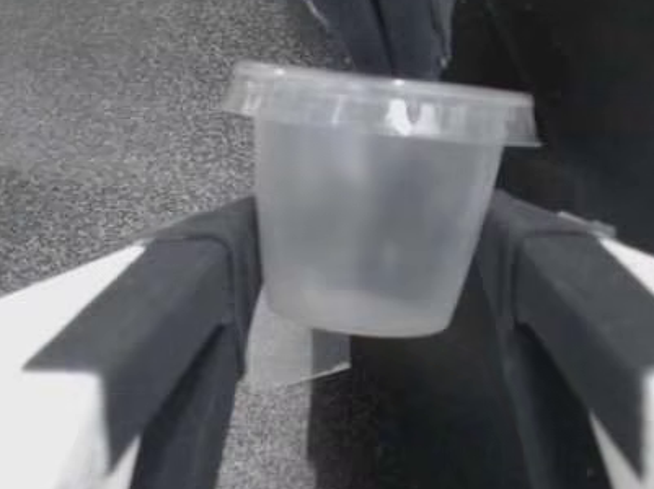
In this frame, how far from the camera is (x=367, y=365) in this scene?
0.160 metres

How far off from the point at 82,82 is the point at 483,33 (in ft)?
0.272

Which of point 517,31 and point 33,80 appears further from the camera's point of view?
point 33,80

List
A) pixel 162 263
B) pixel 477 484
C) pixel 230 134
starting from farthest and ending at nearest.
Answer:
1. pixel 230 134
2. pixel 477 484
3. pixel 162 263

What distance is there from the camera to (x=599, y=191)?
15.3 centimetres

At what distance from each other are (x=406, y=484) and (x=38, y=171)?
99 mm

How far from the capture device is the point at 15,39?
22.1cm

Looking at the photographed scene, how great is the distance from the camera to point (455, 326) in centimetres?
15.6

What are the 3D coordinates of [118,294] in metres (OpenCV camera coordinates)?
(-0.017, 0.004, 0.086)

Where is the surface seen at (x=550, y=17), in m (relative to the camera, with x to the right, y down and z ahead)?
(0.036, -0.037, 0.168)

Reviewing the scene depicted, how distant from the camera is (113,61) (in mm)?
206

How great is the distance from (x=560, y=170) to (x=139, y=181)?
78 mm

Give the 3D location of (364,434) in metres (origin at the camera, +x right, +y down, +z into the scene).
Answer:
(0.006, 0.029, 0.157)

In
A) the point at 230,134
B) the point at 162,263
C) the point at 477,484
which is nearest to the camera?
the point at 162,263

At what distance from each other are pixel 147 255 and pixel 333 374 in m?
0.071

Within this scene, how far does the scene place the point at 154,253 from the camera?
0.097 meters

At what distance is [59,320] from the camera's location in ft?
0.266

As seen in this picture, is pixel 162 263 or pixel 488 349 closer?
pixel 162 263

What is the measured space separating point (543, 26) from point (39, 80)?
0.104 metres

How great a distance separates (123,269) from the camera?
92mm

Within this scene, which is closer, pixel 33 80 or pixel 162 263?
pixel 162 263

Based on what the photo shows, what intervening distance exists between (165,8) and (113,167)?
34 mm

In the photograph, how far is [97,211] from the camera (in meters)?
0.194
